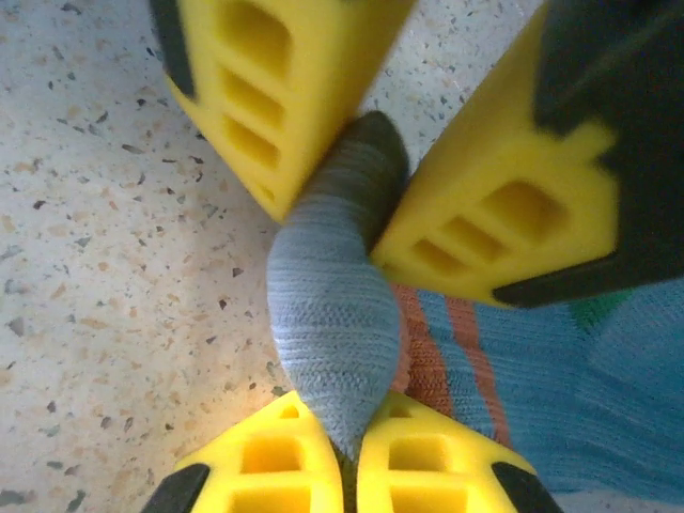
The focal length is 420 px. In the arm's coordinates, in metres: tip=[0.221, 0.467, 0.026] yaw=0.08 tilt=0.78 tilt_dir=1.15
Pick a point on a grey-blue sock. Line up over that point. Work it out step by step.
Grey-blue sock: at (331, 311)
Going straight down, the gripper lands at: (325, 408)
Gap right in the image ≈ -0.013 m
Gap up in the image ≈ 0.021 m
Image right, in the arm's axes = (cos(yaw), sin(yaw)) = (cos(0.08), sin(0.08)) = (0.997, 0.080)
Image up, in the arm's axes = (-sin(yaw), cos(yaw)) = (-0.080, 0.997)
Move = gap right * image right + gap up * image up = -0.013 * (0.997, 0.080) + 0.021 * (-0.080, 0.997) = (-0.015, 0.020) m
New position = tip + move = (0.221, 0.467) + (-0.015, 0.020) = (0.206, 0.487) m
Distance to move = sqrt((-0.015)^2 + 0.020^2) = 0.025 m
Already lined up (within 0.02 m)? 0.025 >= 0.02, so no
